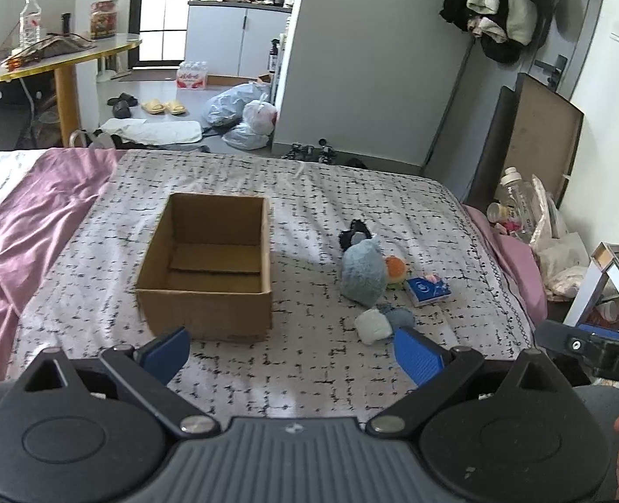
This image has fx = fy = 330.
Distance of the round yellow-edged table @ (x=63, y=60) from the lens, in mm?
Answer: about 528 mm
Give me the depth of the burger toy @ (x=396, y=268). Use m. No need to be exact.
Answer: about 0.52 m
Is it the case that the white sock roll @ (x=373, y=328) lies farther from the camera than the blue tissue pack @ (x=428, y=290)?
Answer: no
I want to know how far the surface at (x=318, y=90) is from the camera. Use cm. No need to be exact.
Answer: about 145 cm
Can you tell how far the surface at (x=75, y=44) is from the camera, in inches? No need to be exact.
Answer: about 23 in
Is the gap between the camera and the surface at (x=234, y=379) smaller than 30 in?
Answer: yes
